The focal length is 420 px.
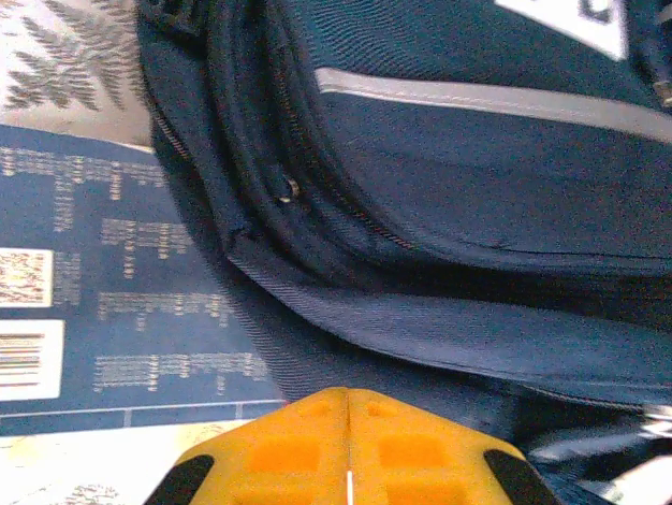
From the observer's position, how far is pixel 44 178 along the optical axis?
199 millimetres

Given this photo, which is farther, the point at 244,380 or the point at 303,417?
the point at 244,380

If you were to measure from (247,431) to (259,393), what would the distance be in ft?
0.461

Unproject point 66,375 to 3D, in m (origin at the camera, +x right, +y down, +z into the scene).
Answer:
(-0.120, 0.055, 0.186)

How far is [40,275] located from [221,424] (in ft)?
0.535

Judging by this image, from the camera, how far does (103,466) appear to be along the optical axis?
187mm

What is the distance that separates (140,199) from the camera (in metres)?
0.209

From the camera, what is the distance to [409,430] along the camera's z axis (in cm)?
7.4

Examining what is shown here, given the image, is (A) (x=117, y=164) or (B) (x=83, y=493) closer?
(B) (x=83, y=493)

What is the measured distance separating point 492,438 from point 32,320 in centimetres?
19.8

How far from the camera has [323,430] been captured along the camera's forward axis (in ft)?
0.233

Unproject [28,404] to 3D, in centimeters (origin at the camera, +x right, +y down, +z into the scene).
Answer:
(-13.3, 6.6, 18.0)

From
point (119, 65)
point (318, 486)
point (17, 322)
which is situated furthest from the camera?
point (119, 65)

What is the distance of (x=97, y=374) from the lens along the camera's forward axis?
18.9cm

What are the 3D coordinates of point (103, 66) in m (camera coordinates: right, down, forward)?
(-0.128, -0.102, 0.230)

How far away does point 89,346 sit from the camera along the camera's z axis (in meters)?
0.190

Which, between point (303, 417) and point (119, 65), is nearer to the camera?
point (303, 417)

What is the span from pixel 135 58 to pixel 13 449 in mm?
205

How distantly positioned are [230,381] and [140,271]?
0.069 metres

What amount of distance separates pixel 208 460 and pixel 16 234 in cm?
17.6

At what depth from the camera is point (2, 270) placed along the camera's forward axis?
18.5cm

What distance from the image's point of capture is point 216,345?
20.7 centimetres

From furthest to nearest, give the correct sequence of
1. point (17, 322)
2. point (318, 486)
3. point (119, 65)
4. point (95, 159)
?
point (119, 65) > point (95, 159) > point (17, 322) > point (318, 486)
